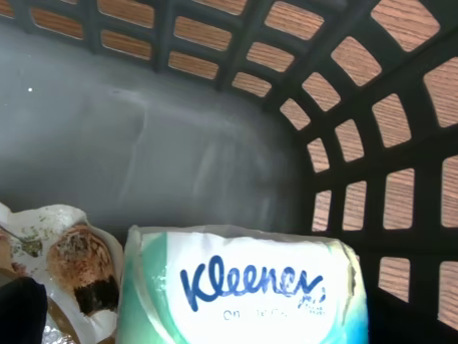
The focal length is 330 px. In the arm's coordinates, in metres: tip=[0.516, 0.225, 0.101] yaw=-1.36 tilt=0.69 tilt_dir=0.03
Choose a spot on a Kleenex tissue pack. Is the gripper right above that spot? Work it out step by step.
Kleenex tissue pack: pixel (239, 294)
Going straight down, the gripper lands at: (189, 296)
Offset right in the picture ≈ 0.005 m
Offset up in the picture ≈ 0.004 m
Picture right, in the arm's axes = (cos(yaw), sin(yaw)) = (cos(-1.36), sin(-1.36)) = (0.209, -0.978)
Picture up, in the arm's axes = (-sin(yaw), cos(yaw)) = (0.978, 0.209)
Move = offset right · picture right + offset up · picture up = 0.005 · (0.209, -0.978) + 0.004 · (0.978, 0.209) = (0.005, -0.004) m
New position = tip + move = (0.516, 0.225) + (0.005, -0.004) = (0.521, 0.221) m
Distance to move = √(0.005² + (-0.004)²) = 0.006 m
Lined up (within 0.02 m)? 0.006 < 0.02, so yes
